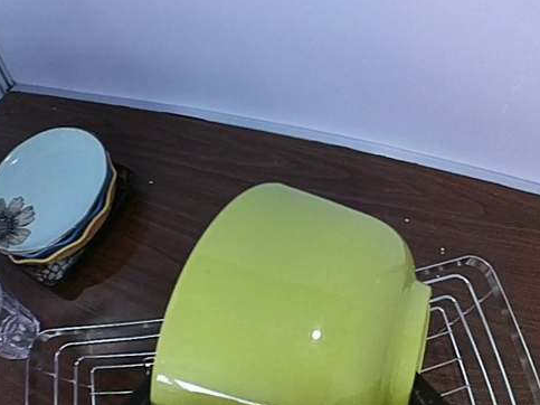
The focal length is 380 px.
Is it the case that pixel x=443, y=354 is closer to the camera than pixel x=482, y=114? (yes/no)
yes

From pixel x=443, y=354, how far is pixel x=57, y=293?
It's about 0.448 m.

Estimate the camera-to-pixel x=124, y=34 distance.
I'd say 0.524 m.

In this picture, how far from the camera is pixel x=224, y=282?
0.082 m, roughly.

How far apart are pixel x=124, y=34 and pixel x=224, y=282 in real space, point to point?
My estimate is 0.566 m.

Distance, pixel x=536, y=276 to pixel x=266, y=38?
Roughly 0.462 m.

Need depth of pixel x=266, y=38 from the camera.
0.464 m.

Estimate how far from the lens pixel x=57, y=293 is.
It's about 0.408 m away.

